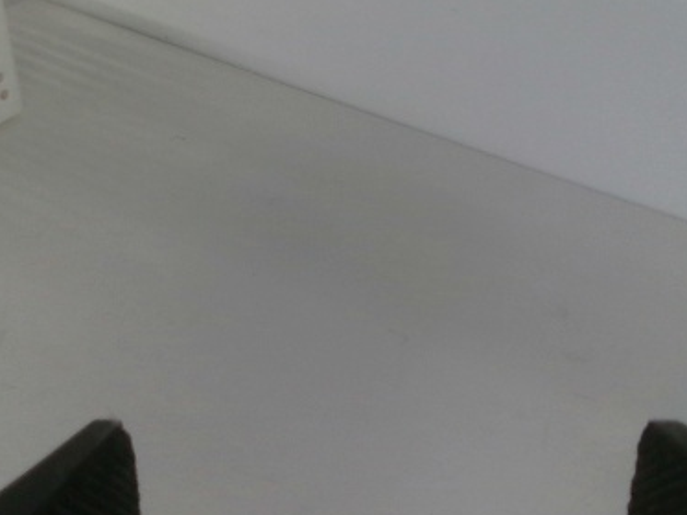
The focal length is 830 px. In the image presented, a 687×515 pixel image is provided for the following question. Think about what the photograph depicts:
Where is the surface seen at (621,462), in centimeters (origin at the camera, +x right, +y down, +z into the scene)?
(15.0, 11.1, 45.1)

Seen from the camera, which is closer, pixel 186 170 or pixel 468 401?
pixel 468 401

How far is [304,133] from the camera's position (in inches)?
26.70

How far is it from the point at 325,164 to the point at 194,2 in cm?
22.2

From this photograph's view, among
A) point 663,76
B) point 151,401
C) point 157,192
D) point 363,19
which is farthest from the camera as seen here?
point 363,19

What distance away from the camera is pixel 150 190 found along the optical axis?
62.1cm

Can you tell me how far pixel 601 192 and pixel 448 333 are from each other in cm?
19.3

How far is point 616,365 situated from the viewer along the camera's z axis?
1.641 ft

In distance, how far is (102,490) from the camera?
0.102 meters

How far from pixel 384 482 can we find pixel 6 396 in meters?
0.222

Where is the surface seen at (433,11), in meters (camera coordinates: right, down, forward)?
(0.067, -0.183, 0.620)

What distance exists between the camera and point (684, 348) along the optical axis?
0.510m

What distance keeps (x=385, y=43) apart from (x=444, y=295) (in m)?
0.231

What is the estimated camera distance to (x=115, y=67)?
2.462 feet

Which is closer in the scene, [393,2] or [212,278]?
[212,278]

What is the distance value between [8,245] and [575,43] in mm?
413

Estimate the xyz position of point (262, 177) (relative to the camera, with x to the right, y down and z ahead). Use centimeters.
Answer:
(-6.2, -6.1, 63.4)

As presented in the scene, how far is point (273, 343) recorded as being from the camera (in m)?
0.513

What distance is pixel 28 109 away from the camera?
2.291ft

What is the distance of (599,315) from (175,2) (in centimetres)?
47.6

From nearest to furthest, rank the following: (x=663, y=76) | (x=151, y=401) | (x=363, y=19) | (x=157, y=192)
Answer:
(x=151, y=401)
(x=663, y=76)
(x=157, y=192)
(x=363, y=19)

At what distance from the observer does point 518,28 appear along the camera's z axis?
59.0cm
